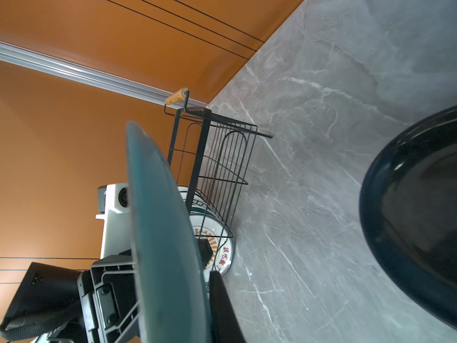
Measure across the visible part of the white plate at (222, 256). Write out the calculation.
Physical size ≈ 14.8 cm
Opposite edges: (208, 216), (222, 275)
Apparent size = sqrt((222 - 208)^2 + (275 - 216)^2) = 61 px
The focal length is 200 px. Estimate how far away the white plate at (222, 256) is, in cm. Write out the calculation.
Depth = focal length * physical size / apparent size = 200 * 14.8 / 61 = 48.5 cm
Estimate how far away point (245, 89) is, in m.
0.540
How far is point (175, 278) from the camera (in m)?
0.070
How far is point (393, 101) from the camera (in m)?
0.217
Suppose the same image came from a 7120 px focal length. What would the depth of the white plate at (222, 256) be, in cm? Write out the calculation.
Depth = focal length * physical size / apparent size = 7120 * 14.8 / 61 = 1727.5 cm
